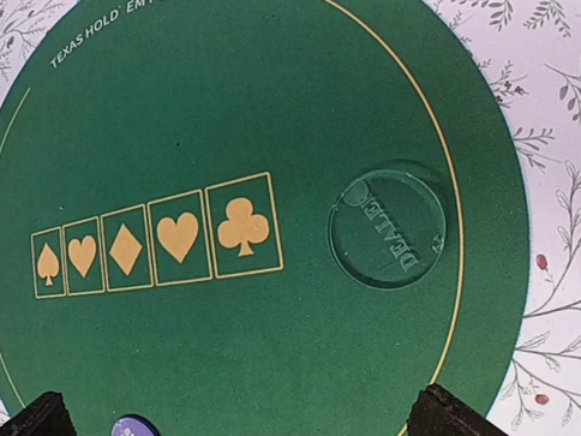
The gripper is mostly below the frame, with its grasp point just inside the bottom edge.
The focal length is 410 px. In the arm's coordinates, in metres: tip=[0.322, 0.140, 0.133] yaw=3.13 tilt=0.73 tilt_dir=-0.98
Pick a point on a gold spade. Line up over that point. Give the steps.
Gold spade: pixel (48, 264)
Going straight down, the gripper lands at: (347, 335)
Gap right in the picture ≈ -0.237 m
Gap up in the picture ≈ 0.040 m
Picture right, in the arm's axes = (cos(yaw), sin(yaw)) = (cos(3.13), sin(3.13)) = (-1.000, 0.012)
Picture up, in the arm's axes = (-sin(yaw), cos(yaw)) = (-0.012, -1.000)
Move = gap right × picture right + gap up × picture up = -0.237 × (-1.000, 0.012) + 0.040 × (-0.012, -1.000) = (0.237, -0.043) m
New position = tip + move = (0.322, 0.140) + (0.237, -0.043) = (0.559, 0.097) m
Distance to move = √(0.237² + (-0.043)²) = 0.241 m
Lined up already (within 0.02 m)? 0.241 ≥ 0.02, so no
